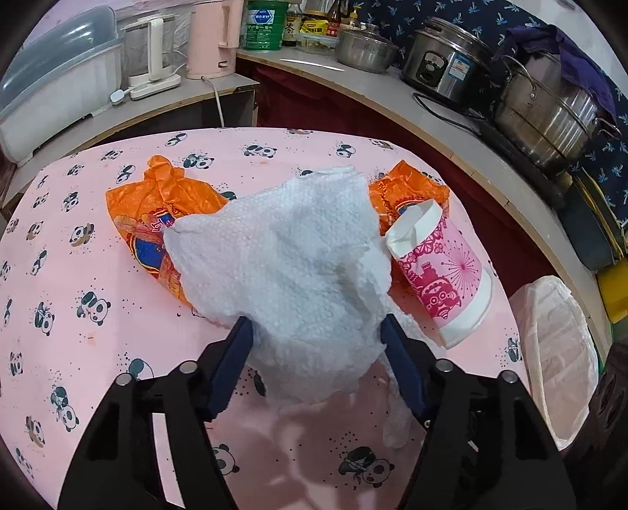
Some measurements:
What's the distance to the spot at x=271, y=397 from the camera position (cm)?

approximately 12.2 centimetres

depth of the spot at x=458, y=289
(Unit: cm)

approximately 12.1 centimetres

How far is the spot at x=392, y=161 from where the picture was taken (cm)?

approximately 28.4 centimetres

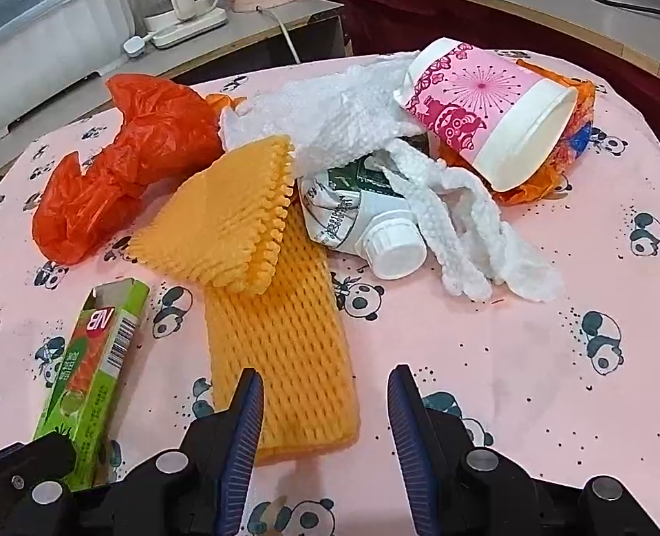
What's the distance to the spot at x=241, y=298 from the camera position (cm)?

approximately 18.9 centimetres

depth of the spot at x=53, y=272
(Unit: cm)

approximately 26.6 centimetres

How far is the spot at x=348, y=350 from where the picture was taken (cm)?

approximately 18.0 centimetres

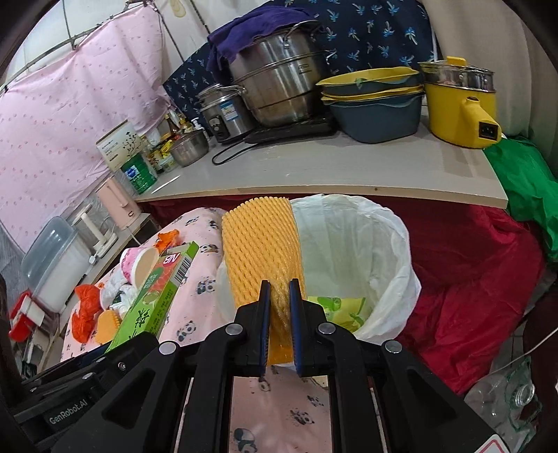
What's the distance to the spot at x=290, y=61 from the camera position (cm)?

approximately 40.7 centimetres

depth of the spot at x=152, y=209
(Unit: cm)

approximately 98.9 centimetres

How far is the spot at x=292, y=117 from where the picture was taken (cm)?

approximately 52.6 centimetres

